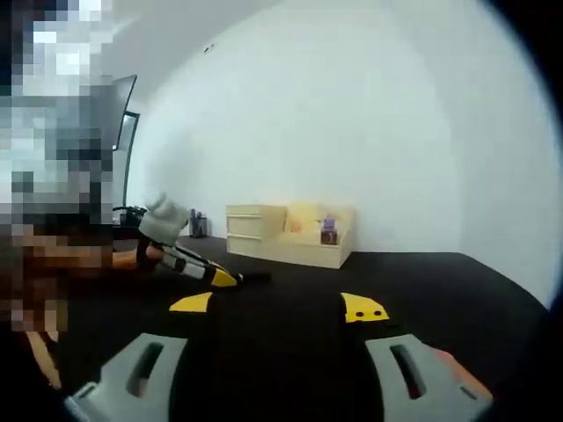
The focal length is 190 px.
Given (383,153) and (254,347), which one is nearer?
(254,347)

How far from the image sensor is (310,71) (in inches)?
25.07

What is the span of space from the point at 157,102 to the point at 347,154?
2155 mm

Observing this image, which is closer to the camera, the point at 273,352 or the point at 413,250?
the point at 273,352

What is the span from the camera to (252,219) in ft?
1.678

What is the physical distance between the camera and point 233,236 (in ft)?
1.780

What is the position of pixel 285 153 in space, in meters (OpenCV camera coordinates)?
(0.022, -0.218, 0.694)

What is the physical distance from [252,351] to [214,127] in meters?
1.043

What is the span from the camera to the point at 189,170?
3.352ft

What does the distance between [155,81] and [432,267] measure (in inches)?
111.19

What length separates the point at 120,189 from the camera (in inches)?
71.90

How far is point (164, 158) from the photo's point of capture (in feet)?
4.055

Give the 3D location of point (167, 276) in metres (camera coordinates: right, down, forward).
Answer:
(-0.218, 0.130, 0.298)

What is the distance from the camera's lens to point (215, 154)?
0.902 metres

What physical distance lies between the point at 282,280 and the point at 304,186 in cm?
39.8

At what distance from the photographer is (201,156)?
3.167 ft

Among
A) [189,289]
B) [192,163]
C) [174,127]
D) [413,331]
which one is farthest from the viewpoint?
[174,127]

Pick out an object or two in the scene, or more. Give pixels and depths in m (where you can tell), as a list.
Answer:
- purple bottle (329,230): 0.434 m
- dark monitor (120,112)
